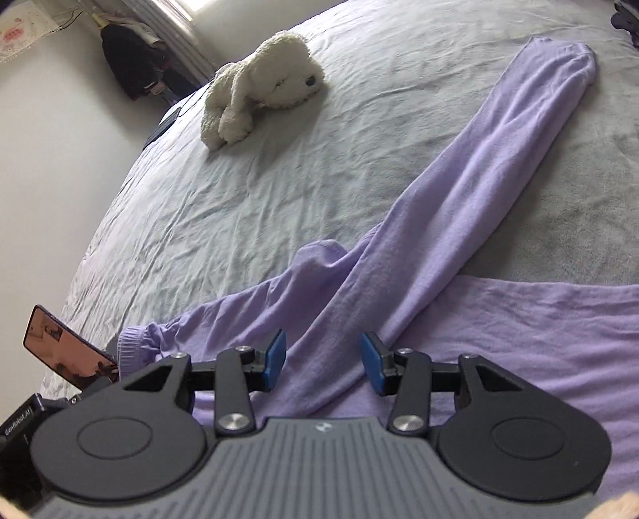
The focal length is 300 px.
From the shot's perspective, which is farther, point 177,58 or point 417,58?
point 177,58

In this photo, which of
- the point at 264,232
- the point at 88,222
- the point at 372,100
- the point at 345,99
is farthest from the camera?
the point at 88,222

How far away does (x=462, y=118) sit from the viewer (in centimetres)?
22.5

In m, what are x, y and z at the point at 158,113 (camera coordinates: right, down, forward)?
(-1.395, -1.310, 2.036)

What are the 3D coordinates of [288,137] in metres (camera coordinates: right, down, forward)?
(-0.044, -0.171, 0.370)

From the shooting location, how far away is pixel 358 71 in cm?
38.3

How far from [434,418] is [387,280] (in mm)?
78

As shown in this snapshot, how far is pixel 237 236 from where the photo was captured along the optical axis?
12.02 inches

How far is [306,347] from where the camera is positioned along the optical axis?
0.168 meters

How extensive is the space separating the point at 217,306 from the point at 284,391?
0.112 meters

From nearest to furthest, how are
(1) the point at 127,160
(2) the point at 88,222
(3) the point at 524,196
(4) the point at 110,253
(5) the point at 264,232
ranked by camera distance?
(3) the point at 524,196 < (5) the point at 264,232 < (4) the point at 110,253 < (2) the point at 88,222 < (1) the point at 127,160

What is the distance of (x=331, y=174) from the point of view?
10.87 inches

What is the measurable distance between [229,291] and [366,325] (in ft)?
0.489

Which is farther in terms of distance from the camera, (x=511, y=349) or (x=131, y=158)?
(x=131, y=158)

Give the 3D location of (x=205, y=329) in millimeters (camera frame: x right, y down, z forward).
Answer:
(-99, 55, 237)

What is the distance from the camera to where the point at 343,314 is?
6.44 inches

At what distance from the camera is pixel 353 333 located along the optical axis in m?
0.159

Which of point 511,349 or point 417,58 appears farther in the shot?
point 417,58

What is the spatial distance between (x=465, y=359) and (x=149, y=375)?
10.0 centimetres

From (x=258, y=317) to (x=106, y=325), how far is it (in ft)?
1.347

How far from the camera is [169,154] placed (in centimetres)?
79.8

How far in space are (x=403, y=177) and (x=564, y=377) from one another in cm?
18.6

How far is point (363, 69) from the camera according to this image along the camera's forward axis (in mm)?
377
